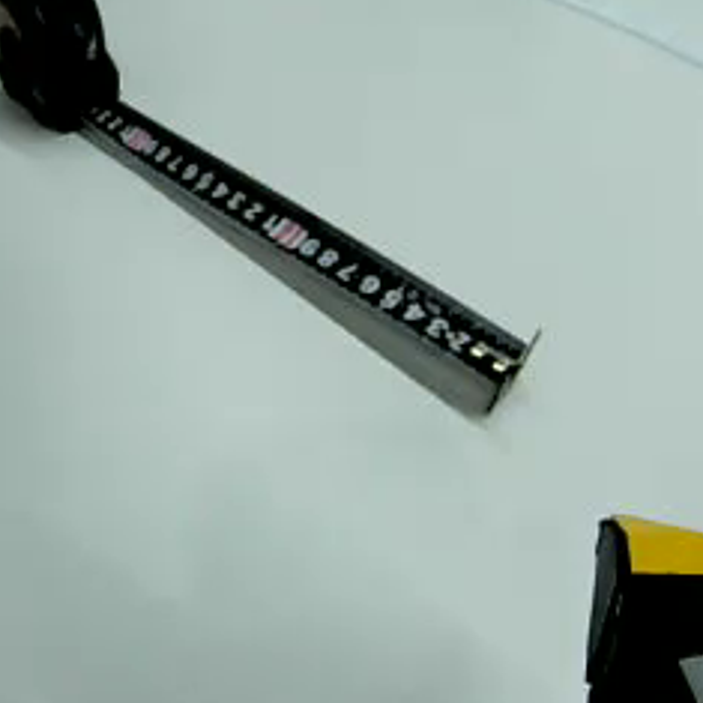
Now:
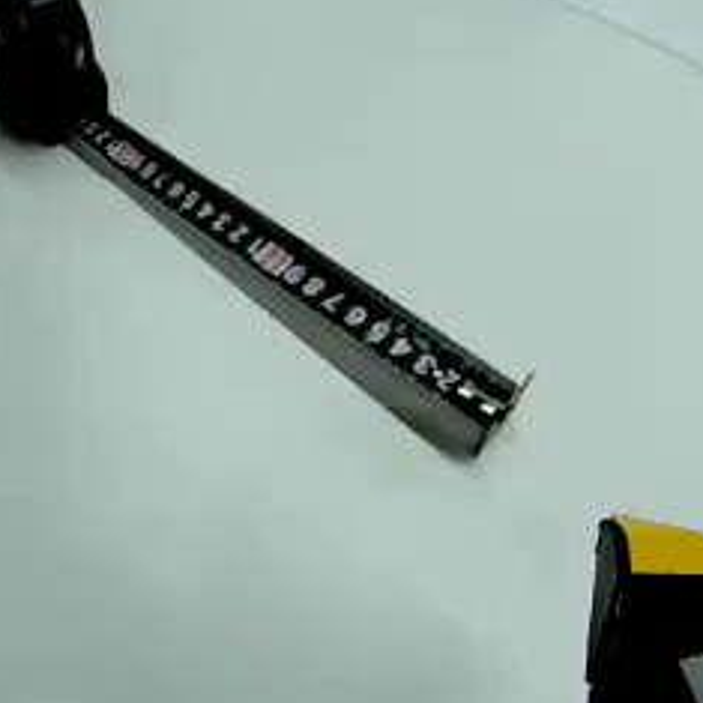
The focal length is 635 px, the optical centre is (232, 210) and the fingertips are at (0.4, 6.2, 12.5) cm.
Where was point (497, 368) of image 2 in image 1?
[506, 330]
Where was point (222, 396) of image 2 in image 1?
[243, 361]
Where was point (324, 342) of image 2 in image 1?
[339, 309]
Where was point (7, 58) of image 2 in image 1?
[21, 49]
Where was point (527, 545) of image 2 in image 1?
[540, 497]
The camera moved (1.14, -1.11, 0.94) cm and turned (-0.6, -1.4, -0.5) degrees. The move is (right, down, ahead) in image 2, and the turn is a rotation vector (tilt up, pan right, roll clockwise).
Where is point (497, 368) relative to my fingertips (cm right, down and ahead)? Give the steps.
In image 1: (506, 330)
Lens distortion: significant, but it mostly cancels in the depth
Corrected for the turn = (506, 330) rotated by (0.6, 1.4, 0.5) degrees = (523, 327)
Shift in y = 327 − 368 = -41 px
Pixels from centre = 327 − 210 = 117 px
Depth = (focal length × move down − pixels from centre × move ahead) ÷ shift = (635 × (-1.11) − 117 × 0.94) ÷ (-41) = (-704.85 − 109.98) ÷ (-41) = -814.83 ÷ (-41) = 19.9 cm
Right of the camera ≈ 9.1 cm
Down from the camera ≈ 5.4 cm
Offset = (right, down, depth) − fingertips = (9.1, 5.4, 19.9) − (0.4, 6.2, 12.5) = (8.7, -0.8, 7.4) cm
Between the fingers? no
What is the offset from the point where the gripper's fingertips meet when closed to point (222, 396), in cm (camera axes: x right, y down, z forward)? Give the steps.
In image 1: (243, 361)
Lens distortion: small
Corrected for the turn = (243, 361) rotated by (0.6, 1.4, 0.5) degrees = (257, 354)
Shift in y = 354 − 396 = -42 px
Pixels from centre = 354 − 210 = 144 px
Depth = (focal length × move down − pixels from centre × move ahead) ÷ shift = (635 × (-1.11) − 144 × 0.94) ÷ (-42) = (-704.85 − 135.36) ÷ (-42) = -840.21 ÷ (-42) = 20.0 cm
Right of the camera = (x − centre x) × depth ÷ focal length = (222 − 232) × 20.0 ÷ 635 = -0.3 cm
Down from the camera = (y − centre y) × depth ÷ focal length = (396 − 210) × 20.0 ÷ 635 = 5.9 cm
Offset = (right, down, depth) − fingertips = (-0.3, 5.9, 20.0) − (0.4, 6.2, 12.5) = (-0.7, -0.3, 7.5) cm
Between the fingers? no
